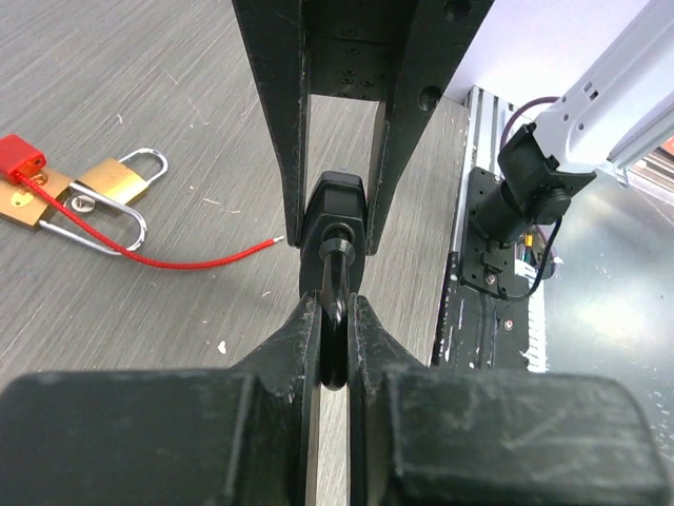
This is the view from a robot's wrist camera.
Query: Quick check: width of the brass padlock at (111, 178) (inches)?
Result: 1.7 in
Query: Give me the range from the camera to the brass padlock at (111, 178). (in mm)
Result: 378 mm
